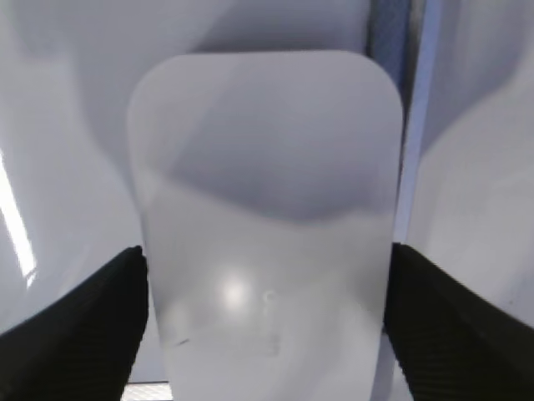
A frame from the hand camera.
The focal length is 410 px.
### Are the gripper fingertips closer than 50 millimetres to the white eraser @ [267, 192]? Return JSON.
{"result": true}

